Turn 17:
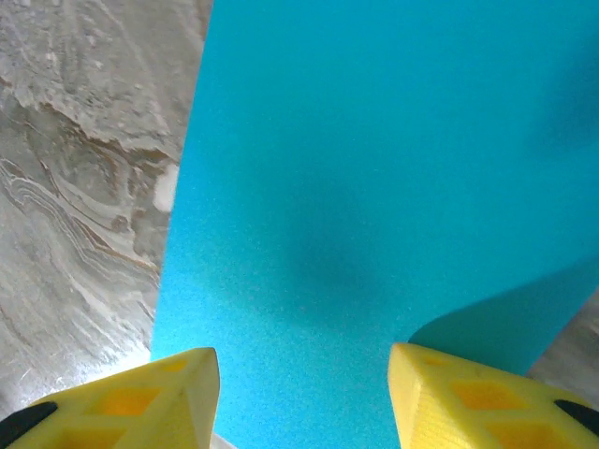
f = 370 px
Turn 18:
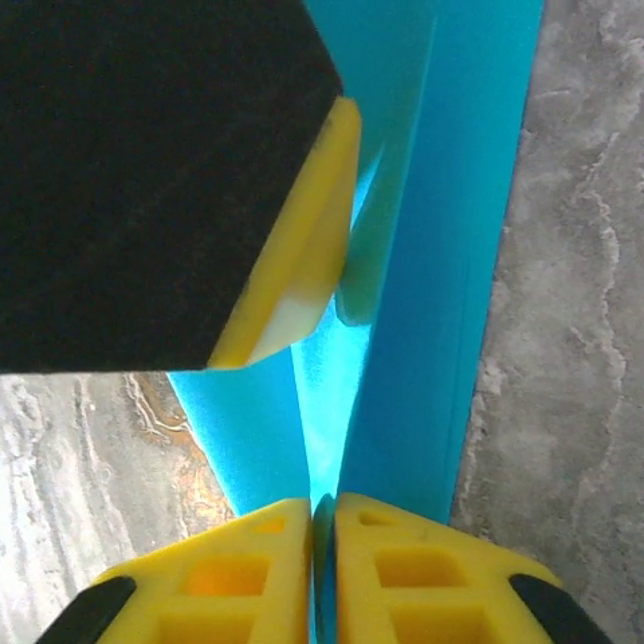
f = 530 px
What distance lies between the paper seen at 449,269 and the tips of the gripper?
5.2 cm

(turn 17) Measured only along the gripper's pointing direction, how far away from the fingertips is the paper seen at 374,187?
0.8 cm

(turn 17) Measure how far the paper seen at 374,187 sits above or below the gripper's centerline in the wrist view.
4.4 cm up

